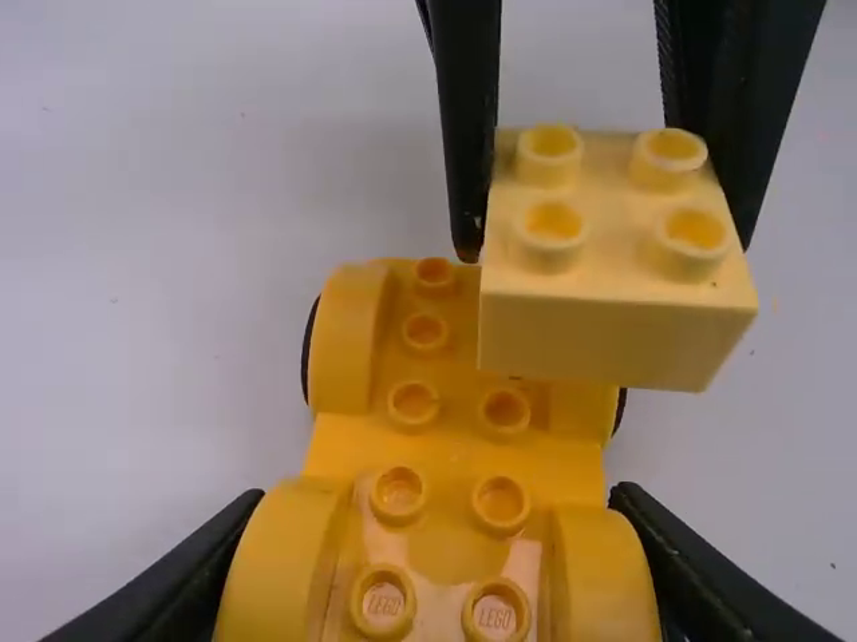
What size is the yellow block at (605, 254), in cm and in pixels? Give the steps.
Physical size ≈ 3.2 cm
Edges: (484, 247), (746, 264)
Apparent size = sqrt((746 - 484)^2 + (264 - 247)^2) = 263 px
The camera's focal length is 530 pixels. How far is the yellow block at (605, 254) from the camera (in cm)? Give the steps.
Depth = focal length * physical size / apparent size = 530 * 3.2 / 263 = 6.4 cm
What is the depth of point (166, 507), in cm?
10.4
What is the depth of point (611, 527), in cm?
7.3
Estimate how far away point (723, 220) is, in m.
0.064
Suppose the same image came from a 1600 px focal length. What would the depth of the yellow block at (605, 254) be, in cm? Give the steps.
Depth = focal length * physical size / apparent size = 1600 * 3.2 / 263 = 19.5 cm
